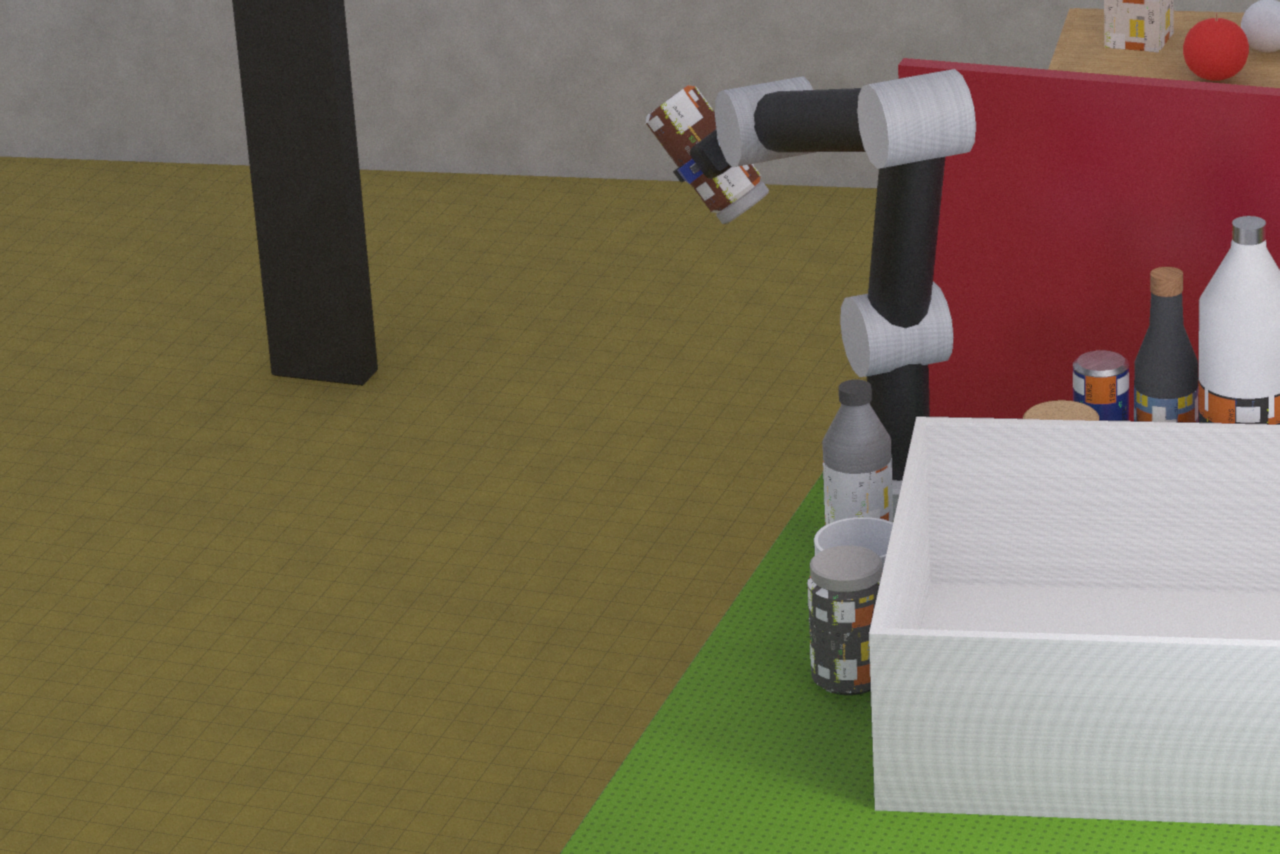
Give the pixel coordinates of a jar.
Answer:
(842, 617)

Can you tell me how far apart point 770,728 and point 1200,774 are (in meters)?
0.40

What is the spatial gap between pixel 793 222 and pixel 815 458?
0.86 meters

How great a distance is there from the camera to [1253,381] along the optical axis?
3.67 m

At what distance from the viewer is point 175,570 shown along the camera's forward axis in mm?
5637

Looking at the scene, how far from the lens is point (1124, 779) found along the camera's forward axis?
3.32 metres

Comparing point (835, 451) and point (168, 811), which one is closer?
point (835, 451)

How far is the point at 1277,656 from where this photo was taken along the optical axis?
3249mm

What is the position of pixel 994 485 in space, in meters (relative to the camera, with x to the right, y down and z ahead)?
(0.323, 0.053, 3.660)

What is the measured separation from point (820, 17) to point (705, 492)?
115.6 cm

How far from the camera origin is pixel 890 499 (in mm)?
3723

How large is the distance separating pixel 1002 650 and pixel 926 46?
3.40 metres

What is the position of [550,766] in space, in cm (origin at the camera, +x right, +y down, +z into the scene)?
(-11.4, 43.1, 510.8)

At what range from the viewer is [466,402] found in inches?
238.96

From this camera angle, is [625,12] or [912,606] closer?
[912,606]

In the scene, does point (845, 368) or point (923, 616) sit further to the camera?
point (845, 368)

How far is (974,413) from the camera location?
4217 mm

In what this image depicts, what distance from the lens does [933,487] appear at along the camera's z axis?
3.67 metres
